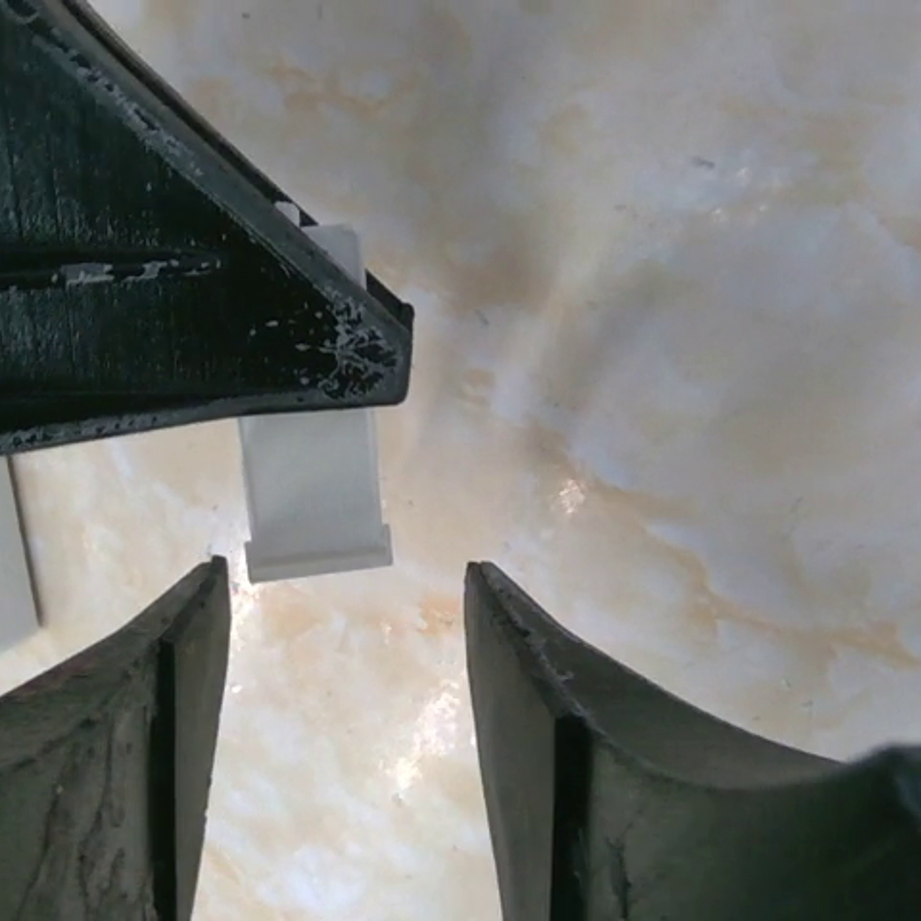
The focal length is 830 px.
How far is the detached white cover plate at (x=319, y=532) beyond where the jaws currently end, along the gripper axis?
5 millimeters
